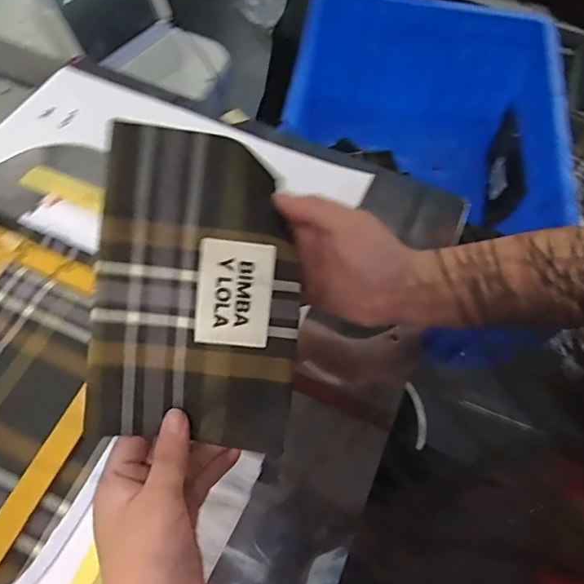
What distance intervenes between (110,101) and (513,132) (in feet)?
1.811

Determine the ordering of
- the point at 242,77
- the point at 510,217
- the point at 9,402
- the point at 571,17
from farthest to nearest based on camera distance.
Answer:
the point at 242,77, the point at 571,17, the point at 510,217, the point at 9,402

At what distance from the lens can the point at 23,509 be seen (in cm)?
33.3

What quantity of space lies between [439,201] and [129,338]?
1.077 ft

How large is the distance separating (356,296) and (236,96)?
1.774 metres

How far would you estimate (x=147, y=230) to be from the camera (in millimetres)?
279

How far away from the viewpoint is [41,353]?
37.9cm

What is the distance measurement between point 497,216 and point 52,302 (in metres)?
0.649

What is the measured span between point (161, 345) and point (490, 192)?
26.16 inches

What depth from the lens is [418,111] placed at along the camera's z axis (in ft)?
2.737

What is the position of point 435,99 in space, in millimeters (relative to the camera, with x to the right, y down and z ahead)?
(238, -319, 802)

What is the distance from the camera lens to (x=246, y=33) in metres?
1.785

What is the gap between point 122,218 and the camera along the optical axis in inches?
10.89

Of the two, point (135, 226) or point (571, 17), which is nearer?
point (135, 226)

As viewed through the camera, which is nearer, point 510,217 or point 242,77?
point 510,217

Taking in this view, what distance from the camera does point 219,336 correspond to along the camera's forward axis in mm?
284

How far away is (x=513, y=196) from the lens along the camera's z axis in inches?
28.55

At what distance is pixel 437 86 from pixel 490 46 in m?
0.111

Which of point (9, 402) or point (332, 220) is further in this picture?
point (9, 402)

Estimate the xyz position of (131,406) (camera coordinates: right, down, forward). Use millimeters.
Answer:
(-94, 68, 287)

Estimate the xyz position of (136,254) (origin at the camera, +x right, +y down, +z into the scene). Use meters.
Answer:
(-0.089, -0.022, 0.279)

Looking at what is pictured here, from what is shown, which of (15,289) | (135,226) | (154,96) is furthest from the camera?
(154,96)

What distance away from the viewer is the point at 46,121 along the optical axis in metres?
0.489
